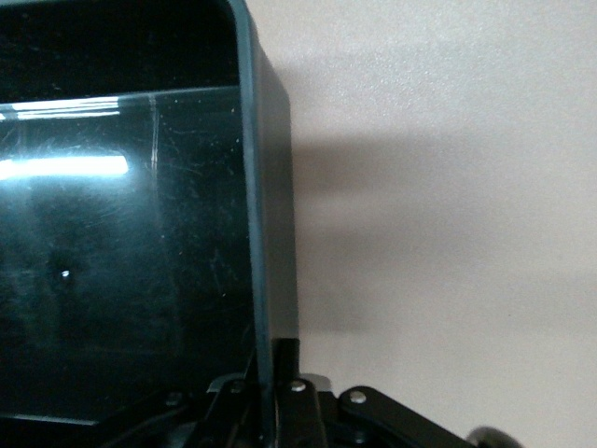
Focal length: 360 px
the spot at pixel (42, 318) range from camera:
0.229 meters
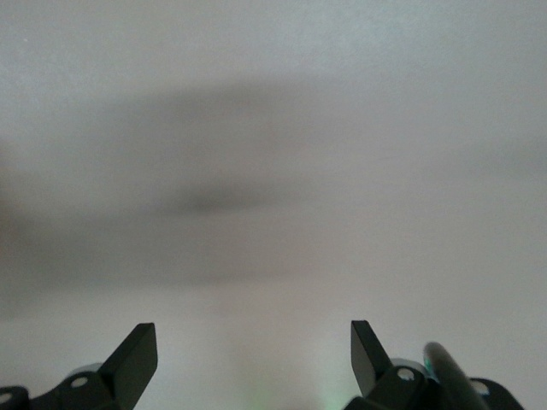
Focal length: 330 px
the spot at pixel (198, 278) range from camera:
0.484 meters
